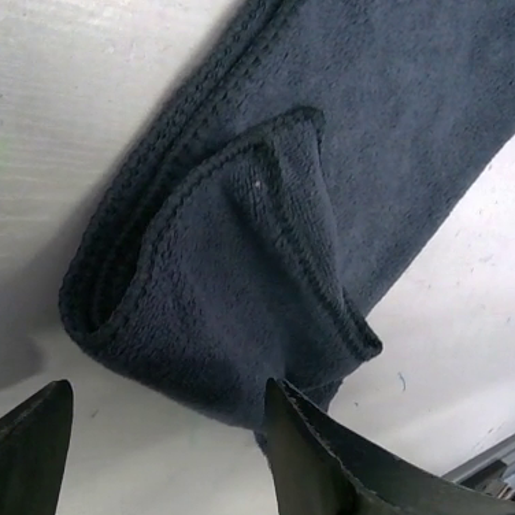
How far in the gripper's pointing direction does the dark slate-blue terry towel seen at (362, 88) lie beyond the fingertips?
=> 90 millimetres
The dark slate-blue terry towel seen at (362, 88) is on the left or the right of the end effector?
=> Right
